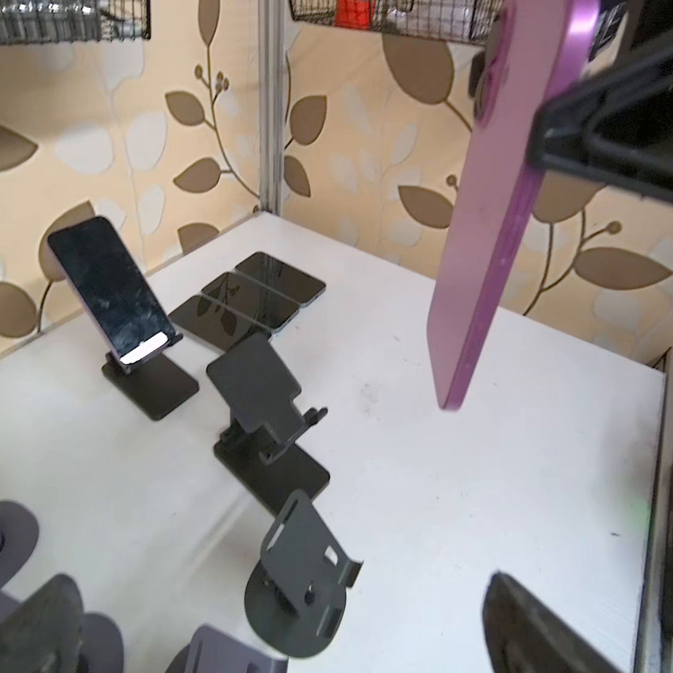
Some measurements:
### Looking down the gripper's axis, how far ahead of the tips is the black phone stand near (158, 384) (cm)? Leave out the unit.
37.7

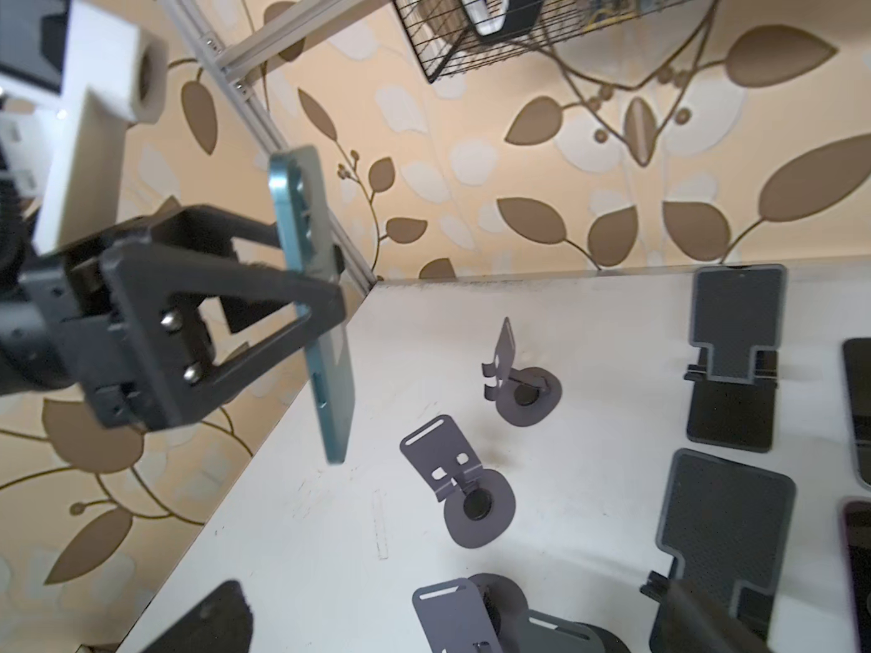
### Looking down the gripper's axis, how far ahead of the tips is the grey phone stand near (469, 610) (cm)? Leave out the unit.
15.4

